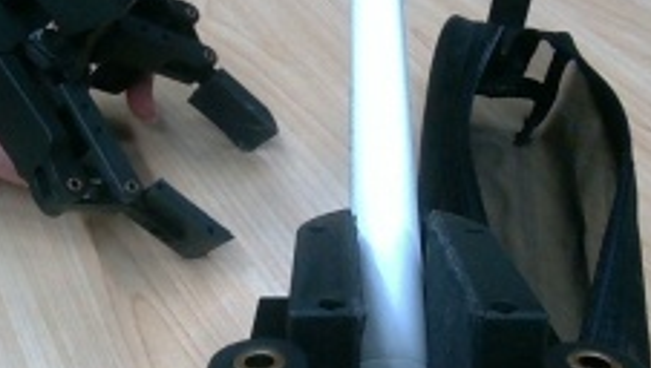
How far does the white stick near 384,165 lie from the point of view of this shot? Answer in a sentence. The depth of the white stick near 384,165 is 0.130 m.
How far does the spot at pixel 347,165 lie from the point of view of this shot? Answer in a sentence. The depth of the spot at pixel 347,165 is 0.315 m.
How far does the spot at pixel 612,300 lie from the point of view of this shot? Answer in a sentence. The depth of the spot at pixel 612,300 is 0.182 m.
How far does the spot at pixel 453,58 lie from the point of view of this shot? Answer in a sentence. The depth of the spot at pixel 453,58 is 0.265 m.
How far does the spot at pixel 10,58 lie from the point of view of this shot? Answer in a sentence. The depth of the spot at pixel 10,58 is 0.219 m.
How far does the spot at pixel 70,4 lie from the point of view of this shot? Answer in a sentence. The depth of the spot at pixel 70,4 is 0.214 m.
